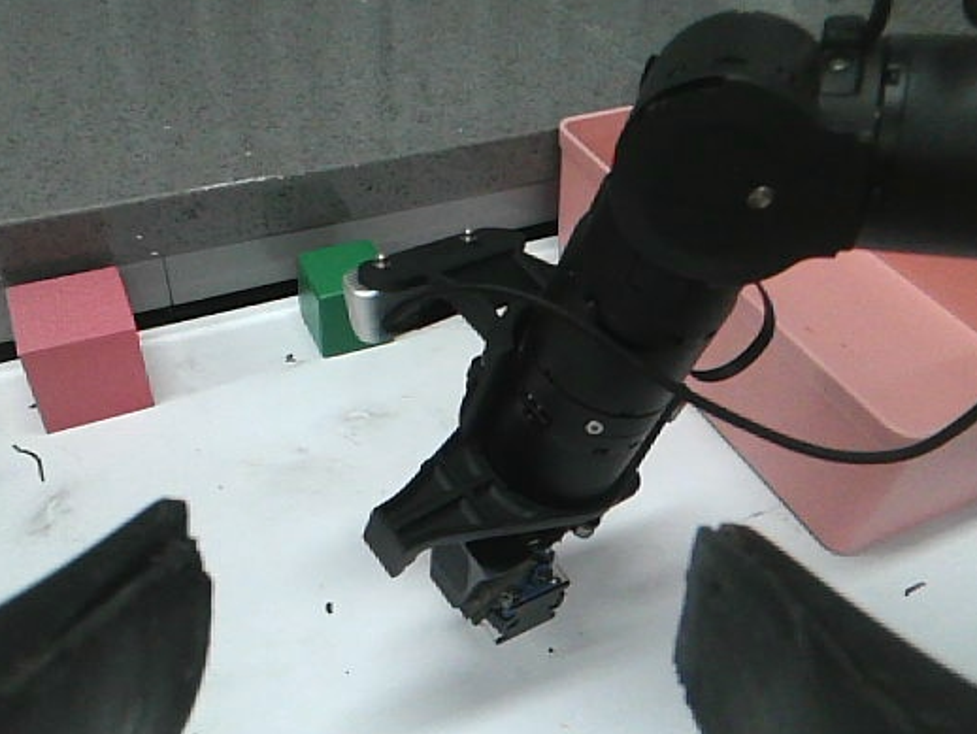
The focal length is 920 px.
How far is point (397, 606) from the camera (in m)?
0.438
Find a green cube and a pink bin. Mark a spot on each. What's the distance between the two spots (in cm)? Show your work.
Green cube: at (325, 265), depth ~ 56.4 cm
Pink bin: at (887, 348), depth ~ 60.4 cm
Gap across the image ~ 36.3 cm
Depth gap = 60.4 - 56.4 = 4.0 cm
Straight-line distance = sqrt(gap across the image**2 + depth gap**2) = sqrt(36.3**2 + 4.0**2) = 36.5 cm
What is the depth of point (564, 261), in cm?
28.6
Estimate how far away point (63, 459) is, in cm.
49.9
